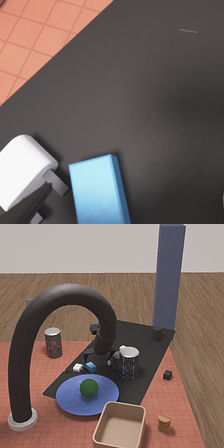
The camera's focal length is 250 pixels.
How do point (60, 131) and the block at (99, 191) compare, which is closer to the camera?
The block at (99, 191)
Does the gap between the lens and point (18, 173) exceed 300 millimetres?
No
Compute the depth of point (197, 37) in camera coordinates.
168 millimetres
distance from camera to point (145, 51)?
173 millimetres
quick check: point (184, 54) or point (81, 2) closer to cam?
Point (184, 54)
Where along the depth axis is point (34, 54), counting from the camera?
192 millimetres
